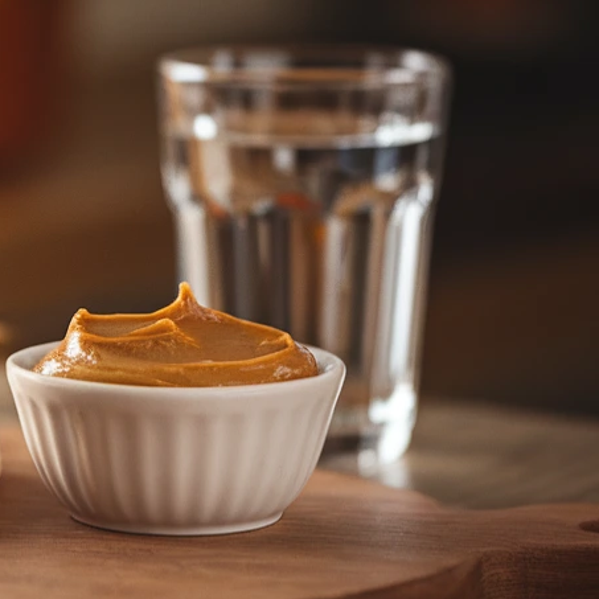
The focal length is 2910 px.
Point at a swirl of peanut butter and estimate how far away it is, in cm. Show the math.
Pixel: (175, 348)
Edge pixels: (52, 348), (312, 355)
Apparent span = sqrt((312 - 52)**2 + (355 - 348)**2) = 260 px
True span ~ 5.4 cm
Depth = focal length * true span / apparent span = 2910 * 5.4 / 260 = 60.4 cm
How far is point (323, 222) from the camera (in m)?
0.70
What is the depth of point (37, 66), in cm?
143.1
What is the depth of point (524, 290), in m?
1.51
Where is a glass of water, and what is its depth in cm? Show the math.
Pixel: (314, 206)
Edge pixels: (259, 49), (399, 456)
Apparent span = sqrt((399 - 259)**2 + (456 - 49)**2) = 430 px
True span ~ 10.5 cm
Depth = focal length * true span / apparent span = 2910 * 10.5 / 430 = 71.1 cm
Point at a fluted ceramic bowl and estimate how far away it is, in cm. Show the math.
Pixel: (173, 446)
Edge pixels: (23, 435), (318, 450)
Apparent span = sqrt((318 - 23)**2 + (450 - 435)**2) = 295 px
True span ~ 6.0 cm
Depth = focal length * true span / apparent span = 2910 * 6.0 / 295 = 59.2 cm
